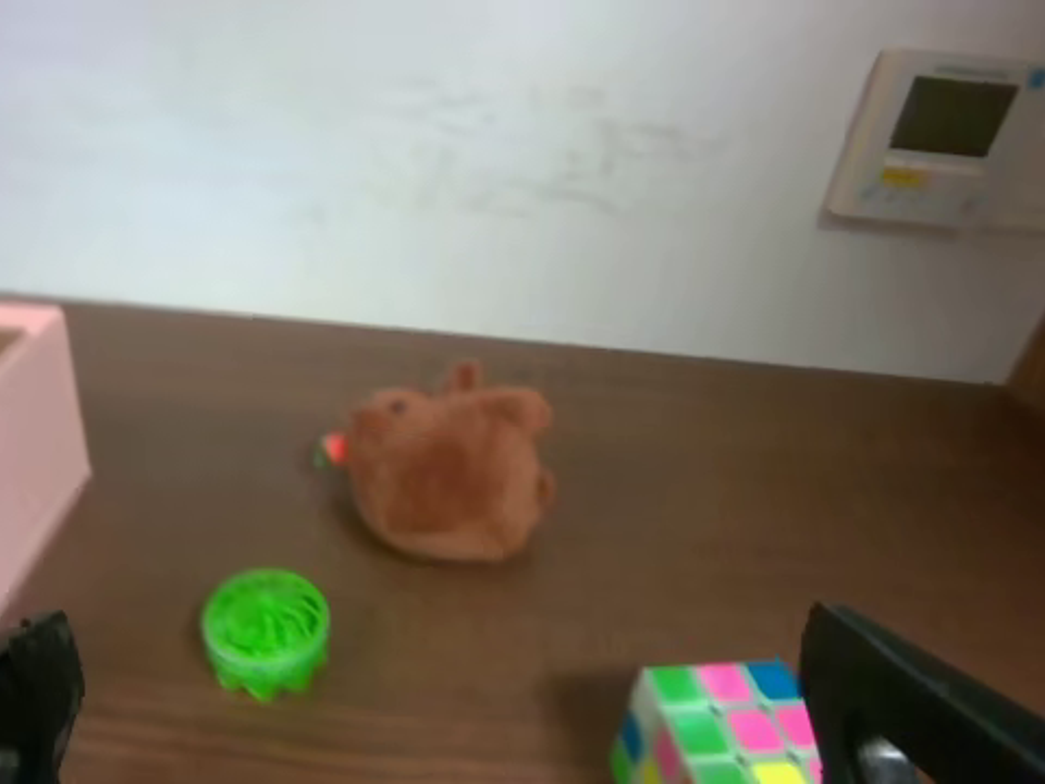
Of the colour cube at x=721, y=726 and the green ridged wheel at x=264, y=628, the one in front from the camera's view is the colour cube.
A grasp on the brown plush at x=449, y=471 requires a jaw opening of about 10 centimeters.
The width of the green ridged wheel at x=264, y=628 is 5 centimeters.
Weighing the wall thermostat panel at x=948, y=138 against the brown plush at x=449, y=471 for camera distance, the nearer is the brown plush.
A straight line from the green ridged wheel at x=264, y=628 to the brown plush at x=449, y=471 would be 11 centimeters long.
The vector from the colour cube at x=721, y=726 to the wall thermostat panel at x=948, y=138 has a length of 52 centimeters.
